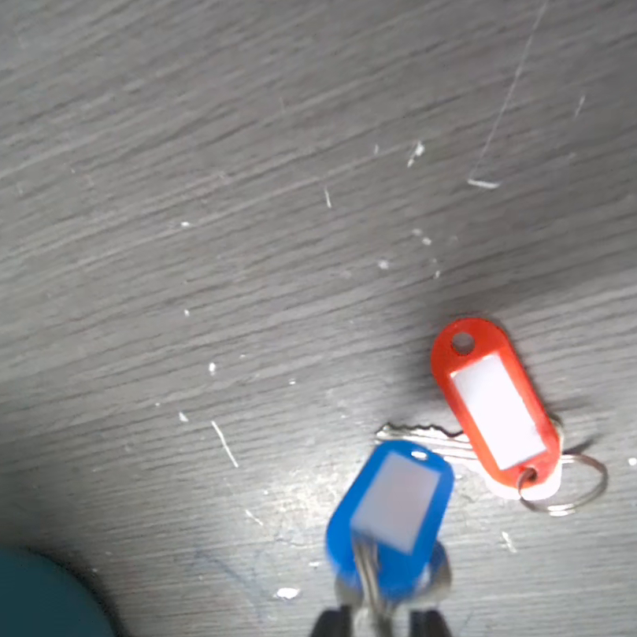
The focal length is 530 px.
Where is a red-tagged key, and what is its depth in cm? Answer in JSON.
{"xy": [473, 360], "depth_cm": 14.1}
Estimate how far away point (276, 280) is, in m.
0.153
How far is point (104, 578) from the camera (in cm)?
21.0
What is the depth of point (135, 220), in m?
0.158
